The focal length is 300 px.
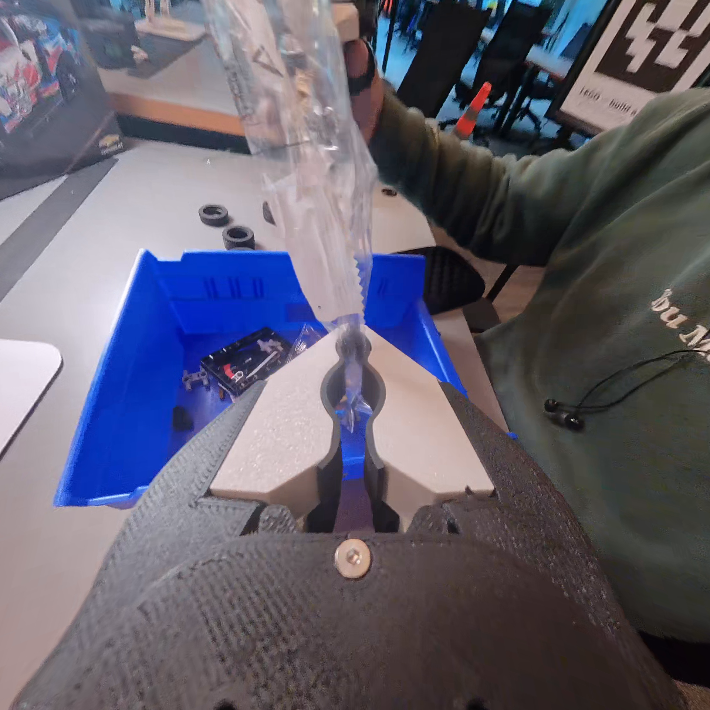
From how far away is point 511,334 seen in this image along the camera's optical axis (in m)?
0.40

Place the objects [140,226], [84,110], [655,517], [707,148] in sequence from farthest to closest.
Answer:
[84,110] > [140,226] > [707,148] > [655,517]

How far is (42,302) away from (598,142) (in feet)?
2.14

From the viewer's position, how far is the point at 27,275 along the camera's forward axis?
0.35 m

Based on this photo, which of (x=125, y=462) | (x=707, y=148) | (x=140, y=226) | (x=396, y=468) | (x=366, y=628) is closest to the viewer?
(x=366, y=628)

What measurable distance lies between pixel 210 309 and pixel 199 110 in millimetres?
503

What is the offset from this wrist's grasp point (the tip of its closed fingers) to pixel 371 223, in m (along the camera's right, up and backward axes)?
(0.005, 0.028, 0.056)

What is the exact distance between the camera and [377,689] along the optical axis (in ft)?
0.12

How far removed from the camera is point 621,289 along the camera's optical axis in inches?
11.35

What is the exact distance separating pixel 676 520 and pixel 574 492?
6.8cm

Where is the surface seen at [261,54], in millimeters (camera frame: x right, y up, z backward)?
(-23, 75, -75)

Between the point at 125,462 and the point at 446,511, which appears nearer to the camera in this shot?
the point at 446,511

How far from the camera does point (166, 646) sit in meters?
0.04

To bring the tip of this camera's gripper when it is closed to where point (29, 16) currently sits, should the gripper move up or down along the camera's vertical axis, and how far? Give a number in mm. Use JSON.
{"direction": "up", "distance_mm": 418}

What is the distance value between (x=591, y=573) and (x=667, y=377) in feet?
0.91

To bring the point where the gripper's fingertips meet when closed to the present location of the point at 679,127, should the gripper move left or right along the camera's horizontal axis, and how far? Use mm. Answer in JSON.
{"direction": "right", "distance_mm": 306}

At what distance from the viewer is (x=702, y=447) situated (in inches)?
8.22

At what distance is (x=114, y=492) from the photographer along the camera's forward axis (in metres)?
0.19

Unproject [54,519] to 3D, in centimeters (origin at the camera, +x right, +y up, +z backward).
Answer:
(-22.6, -12.4, -22.5)

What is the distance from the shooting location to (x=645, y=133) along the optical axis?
308 millimetres

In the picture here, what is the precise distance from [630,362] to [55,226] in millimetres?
692

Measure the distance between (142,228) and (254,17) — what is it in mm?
474

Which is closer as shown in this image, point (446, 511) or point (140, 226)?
point (446, 511)

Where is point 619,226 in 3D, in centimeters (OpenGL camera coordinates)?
(27.5, 13.4, -31.0)

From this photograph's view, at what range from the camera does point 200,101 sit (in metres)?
0.58

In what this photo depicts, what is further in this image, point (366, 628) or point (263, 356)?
point (263, 356)

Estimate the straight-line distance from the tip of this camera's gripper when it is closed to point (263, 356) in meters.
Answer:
0.20
